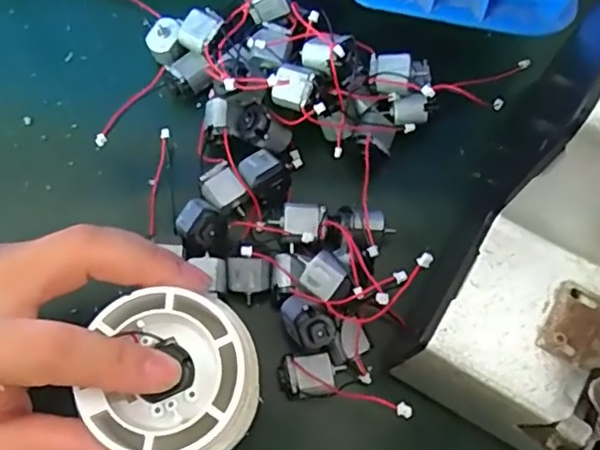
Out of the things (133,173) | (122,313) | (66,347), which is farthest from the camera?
(133,173)

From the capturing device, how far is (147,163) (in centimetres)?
30.7

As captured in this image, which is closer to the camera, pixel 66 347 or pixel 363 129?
pixel 66 347

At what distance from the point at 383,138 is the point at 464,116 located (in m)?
0.047

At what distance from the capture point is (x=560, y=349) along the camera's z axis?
20.0 cm

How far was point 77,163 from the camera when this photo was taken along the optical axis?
30.2cm

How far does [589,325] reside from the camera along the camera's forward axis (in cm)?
20.2

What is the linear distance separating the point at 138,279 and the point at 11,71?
189mm

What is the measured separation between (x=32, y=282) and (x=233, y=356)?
6.9 centimetres

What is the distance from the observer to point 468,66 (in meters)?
0.345

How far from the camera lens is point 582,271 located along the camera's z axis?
208 mm

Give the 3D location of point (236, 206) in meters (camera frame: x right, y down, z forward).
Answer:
(-0.031, -0.009, 0.287)

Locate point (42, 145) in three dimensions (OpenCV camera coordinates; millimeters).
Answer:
(-134, -41, 305)

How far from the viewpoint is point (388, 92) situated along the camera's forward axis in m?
0.293

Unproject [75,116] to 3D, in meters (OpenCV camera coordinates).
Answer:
(-0.119, -0.058, 0.312)

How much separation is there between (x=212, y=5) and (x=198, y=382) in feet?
0.671

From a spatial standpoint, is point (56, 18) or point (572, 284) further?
point (56, 18)

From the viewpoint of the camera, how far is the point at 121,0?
324 millimetres

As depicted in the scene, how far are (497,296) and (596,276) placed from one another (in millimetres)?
33

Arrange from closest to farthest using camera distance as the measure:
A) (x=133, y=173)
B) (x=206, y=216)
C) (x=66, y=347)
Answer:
(x=66, y=347)
(x=206, y=216)
(x=133, y=173)

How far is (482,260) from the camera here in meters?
0.210

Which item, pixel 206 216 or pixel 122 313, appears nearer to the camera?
pixel 122 313
